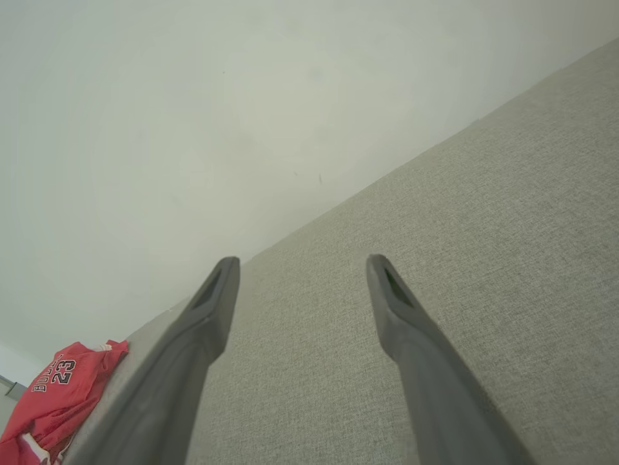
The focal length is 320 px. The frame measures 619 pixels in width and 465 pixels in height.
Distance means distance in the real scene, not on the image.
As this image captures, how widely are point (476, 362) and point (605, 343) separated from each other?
6.0cm

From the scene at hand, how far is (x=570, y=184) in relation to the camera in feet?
0.722

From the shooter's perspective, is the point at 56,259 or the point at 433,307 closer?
the point at 433,307

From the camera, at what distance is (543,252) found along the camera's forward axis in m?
0.194

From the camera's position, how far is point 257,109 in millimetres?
571

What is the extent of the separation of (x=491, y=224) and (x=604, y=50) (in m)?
0.315

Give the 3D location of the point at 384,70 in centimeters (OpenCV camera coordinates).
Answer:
(12.3, -26.2, 52.6)

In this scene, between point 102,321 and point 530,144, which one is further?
point 102,321

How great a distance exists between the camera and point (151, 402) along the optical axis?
0.060m

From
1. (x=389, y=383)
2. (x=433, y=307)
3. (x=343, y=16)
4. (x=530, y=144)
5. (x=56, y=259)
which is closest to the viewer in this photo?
(x=389, y=383)

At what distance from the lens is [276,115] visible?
22.57 inches

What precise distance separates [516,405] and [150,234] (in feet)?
2.414

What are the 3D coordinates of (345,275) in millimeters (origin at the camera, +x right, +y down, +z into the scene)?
(36, 42, 301)

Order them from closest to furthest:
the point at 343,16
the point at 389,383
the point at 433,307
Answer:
the point at 389,383, the point at 433,307, the point at 343,16

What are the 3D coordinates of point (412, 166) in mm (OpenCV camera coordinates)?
(133, -84, 406)

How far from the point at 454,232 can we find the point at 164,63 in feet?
1.790

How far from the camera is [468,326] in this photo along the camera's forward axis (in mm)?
189

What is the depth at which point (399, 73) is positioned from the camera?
1.726ft

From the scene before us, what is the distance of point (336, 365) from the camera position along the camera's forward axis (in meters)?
0.228

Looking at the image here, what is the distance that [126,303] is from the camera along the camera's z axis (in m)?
0.823

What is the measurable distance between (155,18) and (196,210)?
332mm

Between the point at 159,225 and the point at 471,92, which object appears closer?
the point at 471,92

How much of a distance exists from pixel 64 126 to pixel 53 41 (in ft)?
0.474
